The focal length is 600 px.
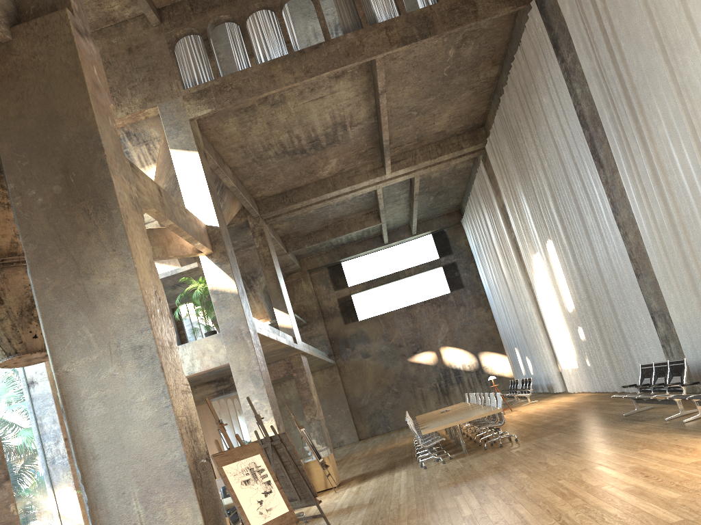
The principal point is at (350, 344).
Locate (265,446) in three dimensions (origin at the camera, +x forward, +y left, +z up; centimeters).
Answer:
(792, 112, -135)

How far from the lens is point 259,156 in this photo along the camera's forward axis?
1749cm

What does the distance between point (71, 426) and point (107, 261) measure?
1692mm

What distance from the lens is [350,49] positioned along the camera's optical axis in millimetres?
13226

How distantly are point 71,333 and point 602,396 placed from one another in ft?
44.2

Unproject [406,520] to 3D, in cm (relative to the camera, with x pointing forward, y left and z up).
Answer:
(773, -73, -228)

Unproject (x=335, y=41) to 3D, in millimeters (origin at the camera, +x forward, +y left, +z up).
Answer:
(13269, 340, 6679)

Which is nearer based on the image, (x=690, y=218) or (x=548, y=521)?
(x=548, y=521)

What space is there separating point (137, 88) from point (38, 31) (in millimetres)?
7815

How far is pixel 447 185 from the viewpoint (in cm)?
2522

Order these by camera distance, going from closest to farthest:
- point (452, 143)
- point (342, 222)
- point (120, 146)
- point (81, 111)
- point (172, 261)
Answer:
point (81, 111)
point (120, 146)
point (172, 261)
point (452, 143)
point (342, 222)

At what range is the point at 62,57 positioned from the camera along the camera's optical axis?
6307mm

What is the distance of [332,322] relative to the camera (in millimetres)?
29765

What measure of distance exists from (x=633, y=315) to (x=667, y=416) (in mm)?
3580

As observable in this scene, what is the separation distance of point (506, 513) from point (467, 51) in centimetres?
1276

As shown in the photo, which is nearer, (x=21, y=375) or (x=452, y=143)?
(x=452, y=143)

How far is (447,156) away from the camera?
803 inches

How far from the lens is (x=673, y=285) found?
10.3 m

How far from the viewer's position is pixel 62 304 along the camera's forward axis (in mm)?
6082

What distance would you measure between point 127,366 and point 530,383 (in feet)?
55.7

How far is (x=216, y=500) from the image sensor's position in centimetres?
627

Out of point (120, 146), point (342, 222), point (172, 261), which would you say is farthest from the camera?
point (342, 222)

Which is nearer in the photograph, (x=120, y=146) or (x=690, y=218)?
(x=120, y=146)
